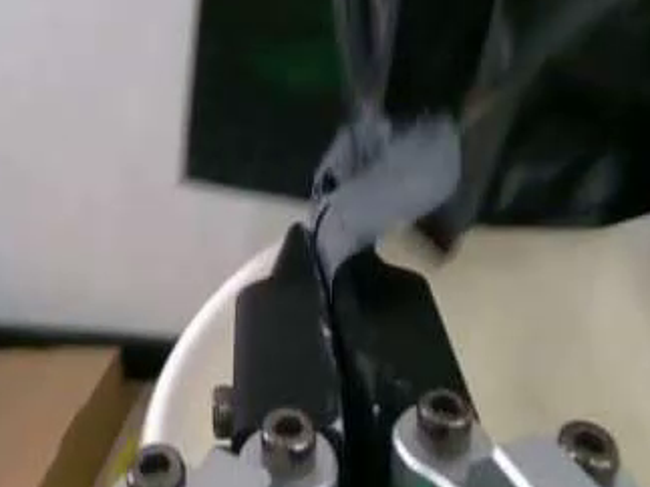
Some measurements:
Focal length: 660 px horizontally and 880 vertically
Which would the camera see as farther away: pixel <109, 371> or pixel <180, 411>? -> pixel <109, 371>
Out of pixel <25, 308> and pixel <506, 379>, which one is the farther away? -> pixel <25, 308>
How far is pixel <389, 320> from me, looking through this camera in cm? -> 11.2
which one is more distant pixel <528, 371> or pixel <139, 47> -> pixel <139, 47>
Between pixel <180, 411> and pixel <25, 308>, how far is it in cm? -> 62.4
